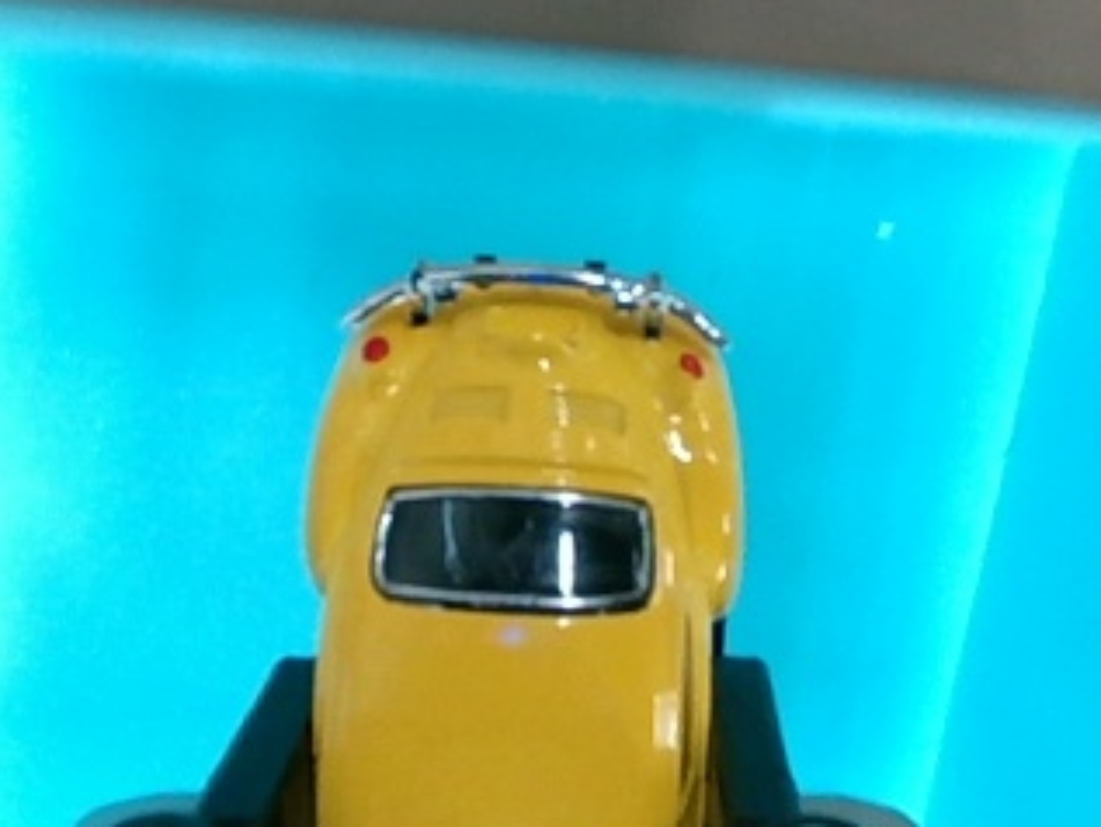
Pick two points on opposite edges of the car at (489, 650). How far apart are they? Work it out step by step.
Actual size ≈ 3.8 cm
Edge pixels: (322, 648), (715, 654)
Size in the image = √((715 - 322)² + (654 - 648)²) = 393 px
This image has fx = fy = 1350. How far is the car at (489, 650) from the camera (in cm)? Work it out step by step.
Depth = focal length · actual size / size in the image = 1350 · 3.8 / 393 = 13.1 cm
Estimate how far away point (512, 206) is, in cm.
29.4
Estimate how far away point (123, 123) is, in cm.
26.4
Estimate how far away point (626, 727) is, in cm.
12.5
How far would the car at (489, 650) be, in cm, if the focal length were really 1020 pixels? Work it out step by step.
Depth = focal length · actual size / size in the image = 1020 · 3.8 / 393 = 9.9 cm
